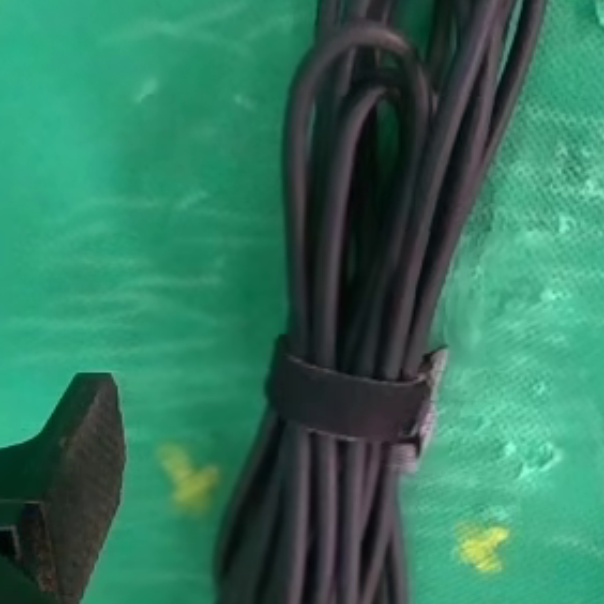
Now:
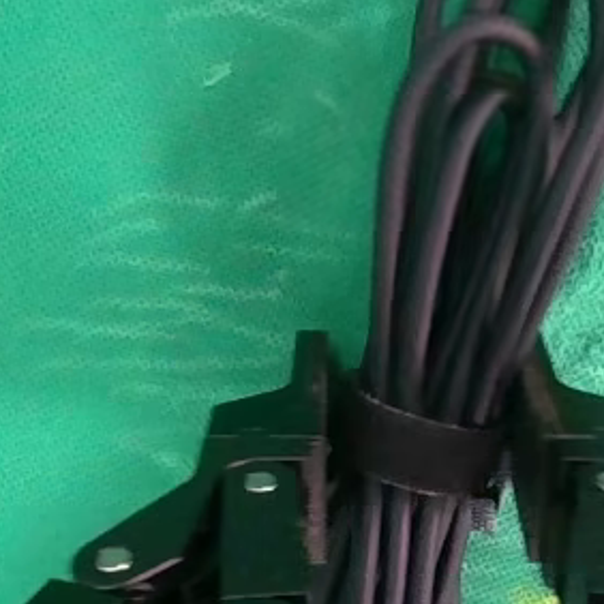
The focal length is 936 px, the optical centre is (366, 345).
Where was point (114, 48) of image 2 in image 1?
[52, 73]
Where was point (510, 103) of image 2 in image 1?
[393, 97]
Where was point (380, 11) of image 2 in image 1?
[285, 20]
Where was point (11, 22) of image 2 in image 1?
out of view
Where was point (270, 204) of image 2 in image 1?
[204, 199]
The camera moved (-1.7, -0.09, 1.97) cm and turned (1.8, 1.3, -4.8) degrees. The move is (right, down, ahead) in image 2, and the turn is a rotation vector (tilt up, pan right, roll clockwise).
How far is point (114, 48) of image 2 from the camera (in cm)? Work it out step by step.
Match in image 1: (52, 73)
Lens distortion: small
Corrected for the turn = (52, 73) rotated by (-1.8, -1.3, 4.8) degrees = (54, 77)
Parallax in x = 54 - 114 = -60 px
Pixels from centre = 54 - 366 = -312 px
Depth = (focal length * move right - pixels from centre * move ahead) / parallax = (936 * (-1.7) - (-312) * 1.97) / (-60) = (-1591.2 - (-614.64)) / (-60) = -976.56 / (-60) = 16.3 cm
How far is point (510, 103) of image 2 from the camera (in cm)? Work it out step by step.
Match in image 1: (393, 97)
Lens distortion: small
Corrected for the turn = (393, 97) rotated by (-1.8, -1.3, 4.8) degrees = (391, 131)
Parallax in x = 391 - 510 = -119 px
Pixels from centre = 391 - 366 = 25 px
Depth = (focal length * move right - pixels from centre * move ahead) / parallax = (936 * (-1.7) - 25 * 1.97) / (-119) = (-1591.2 - 49.25) / (-119) = -1640.45 / (-119) = 13.8 cm
